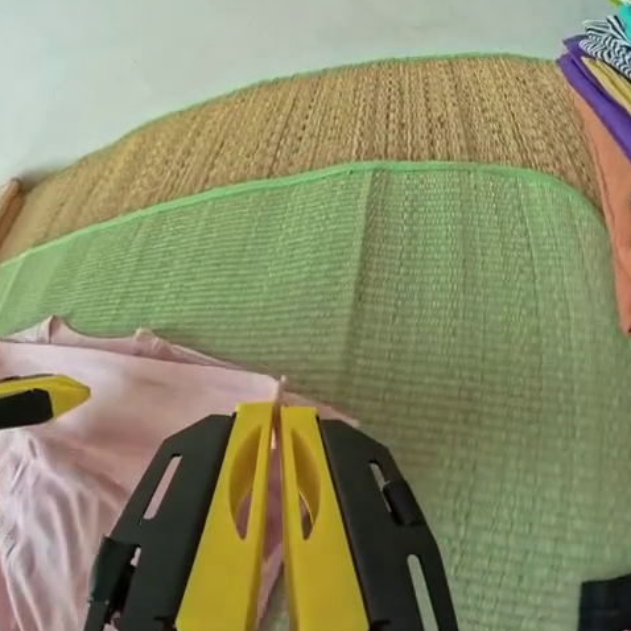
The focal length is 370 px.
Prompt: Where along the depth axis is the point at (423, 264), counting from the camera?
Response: 27.6 centimetres

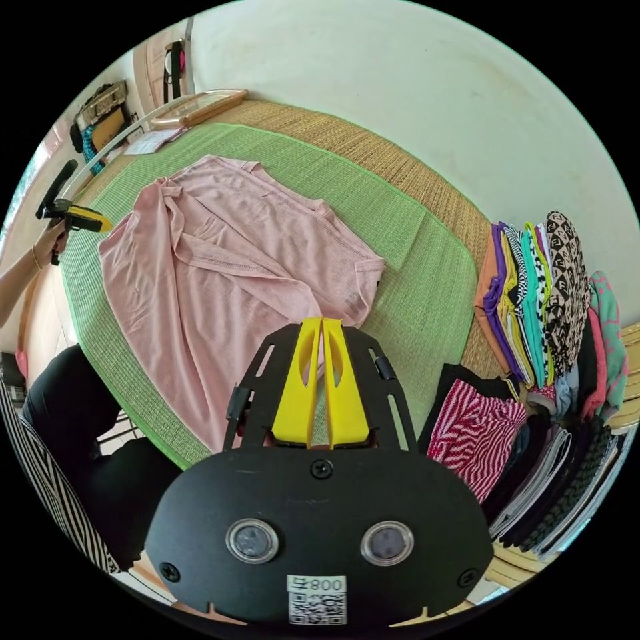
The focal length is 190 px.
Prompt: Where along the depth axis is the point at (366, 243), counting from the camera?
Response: 31.9 centimetres

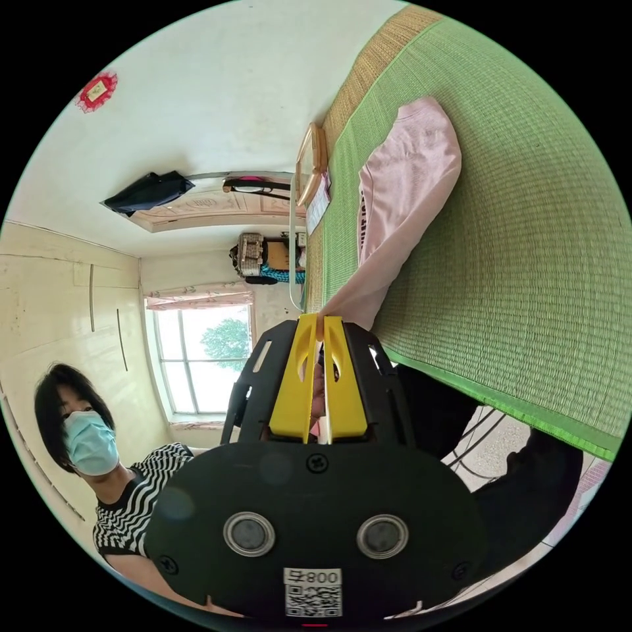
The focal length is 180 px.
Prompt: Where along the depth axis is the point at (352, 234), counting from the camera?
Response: 48.1 centimetres

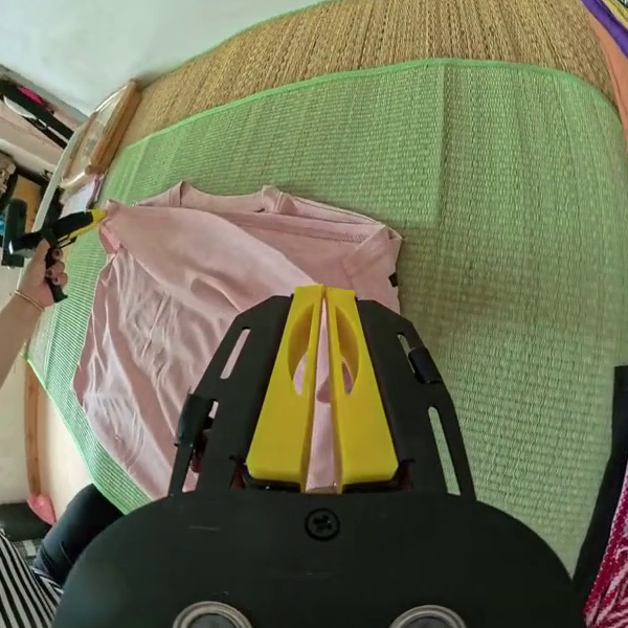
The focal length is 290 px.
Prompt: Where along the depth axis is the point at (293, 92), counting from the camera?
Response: 34.6 centimetres

